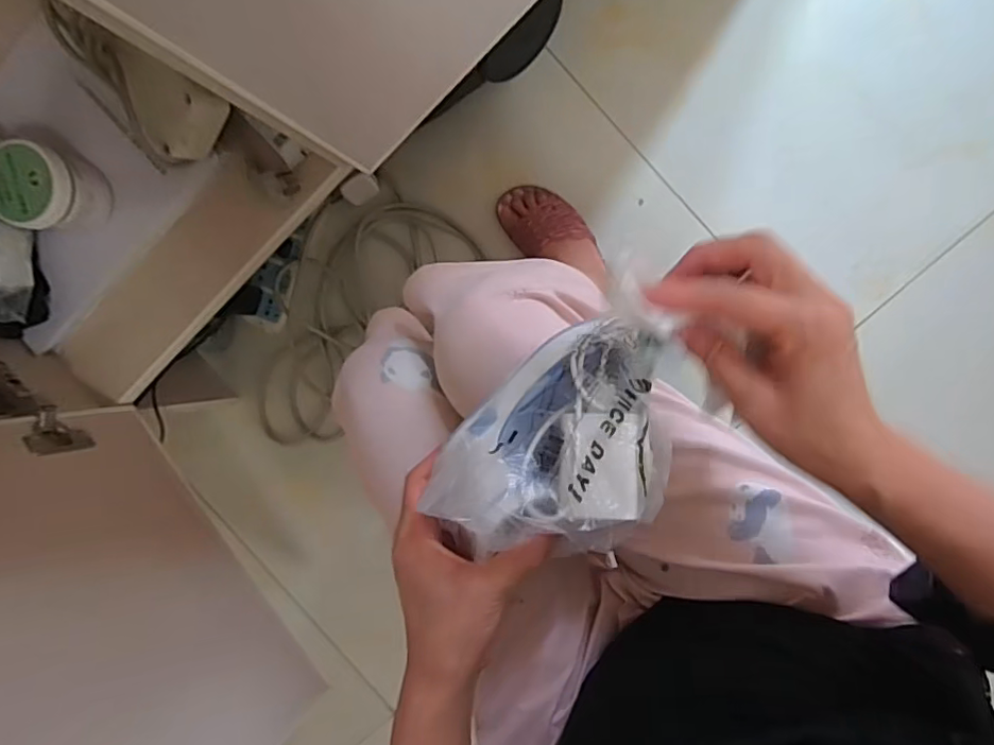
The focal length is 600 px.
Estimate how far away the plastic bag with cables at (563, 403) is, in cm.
30.7
